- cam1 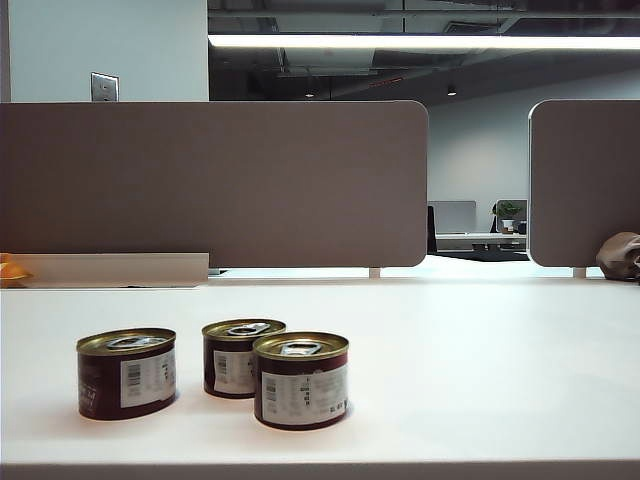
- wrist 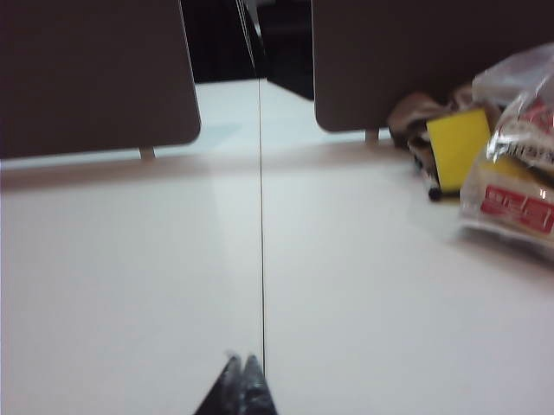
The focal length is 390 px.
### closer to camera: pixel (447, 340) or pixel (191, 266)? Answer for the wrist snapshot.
pixel (447, 340)

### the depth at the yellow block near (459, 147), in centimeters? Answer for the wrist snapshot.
approx. 48.5 centimeters

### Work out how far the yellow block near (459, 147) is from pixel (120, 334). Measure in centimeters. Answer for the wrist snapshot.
approx. 42.4 centimeters

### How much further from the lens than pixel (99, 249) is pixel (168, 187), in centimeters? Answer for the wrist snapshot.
approx. 14.5 centimeters

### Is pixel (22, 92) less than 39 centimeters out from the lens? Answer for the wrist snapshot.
no

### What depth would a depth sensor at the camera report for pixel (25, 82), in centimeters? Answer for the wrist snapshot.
approx. 60.2 centimeters

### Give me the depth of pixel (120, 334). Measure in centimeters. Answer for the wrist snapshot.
approx. 32.6 centimeters

